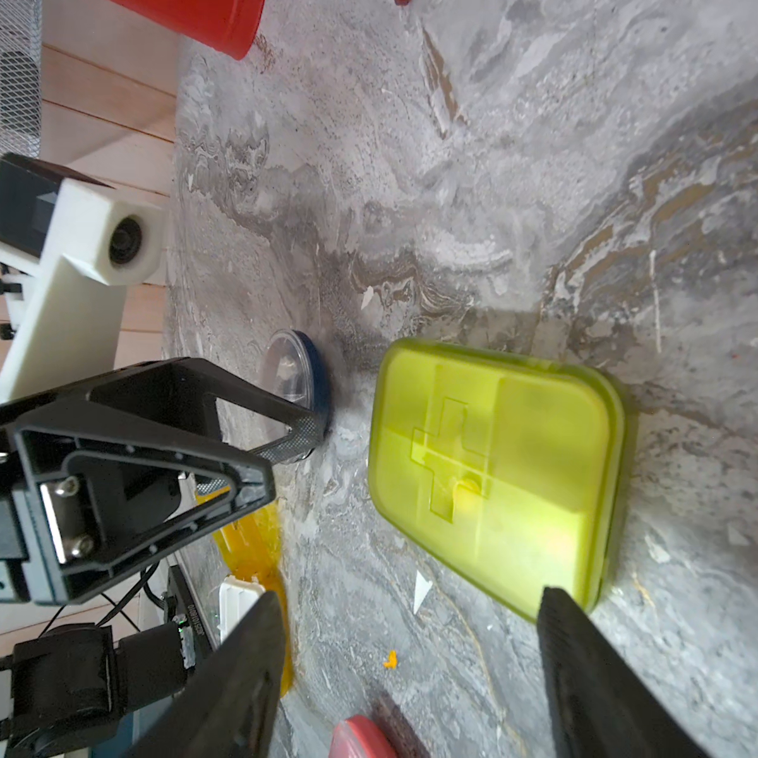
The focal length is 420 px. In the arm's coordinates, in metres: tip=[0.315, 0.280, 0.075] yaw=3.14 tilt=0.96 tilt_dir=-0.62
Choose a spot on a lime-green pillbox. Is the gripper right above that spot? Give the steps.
Lime-green pillbox: at (496, 465)
Going straight down, the gripper lands at: (527, 566)
Offset right in the image: about -0.010 m
Offset up in the image: about 0.025 m
Image right, in the arm's axes = (cos(yaw), sin(yaw)) = (cos(3.14), sin(3.14)) = (-1.000, 0.002)
Image up, in the arm's axes = (-sin(yaw), cos(yaw)) = (-0.002, -1.000)
Move = offset right * image right + offset up * image up = -0.010 * (-1.000, 0.002) + 0.025 * (-0.002, -1.000) = (0.010, -0.025) m
Target = tip + move = (0.315, 0.280) + (0.010, -0.025) = (0.325, 0.255) m
Distance to move = sqrt(0.010^2 + (-0.025)^2) = 0.027 m
Lined up (within 0.02 m)? 0.027 >= 0.02, so no
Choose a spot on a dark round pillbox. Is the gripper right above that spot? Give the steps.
Dark round pillbox: at (293, 374)
Going straight down, the gripper lands at: (527, 566)
Offset right in the image: about -0.165 m
Offset up in the image: about 0.054 m
Image right, in the arm's axes = (cos(yaw), sin(yaw)) = (cos(3.14), sin(3.14)) = (-1.000, 0.002)
Image up, in the arm's axes = (-sin(yaw), cos(yaw)) = (-0.002, -1.000)
Move = offset right * image right + offset up * image up = -0.165 * (-1.000, 0.002) + 0.054 * (-0.002, -1.000) = (0.165, -0.054) m
Target = tip + move = (0.315, 0.280) + (0.165, -0.054) = (0.480, 0.226) m
Distance to move = sqrt(0.165^2 + (-0.054)^2) = 0.174 m
Lined up (within 0.02 m)? 0.174 >= 0.02, so no
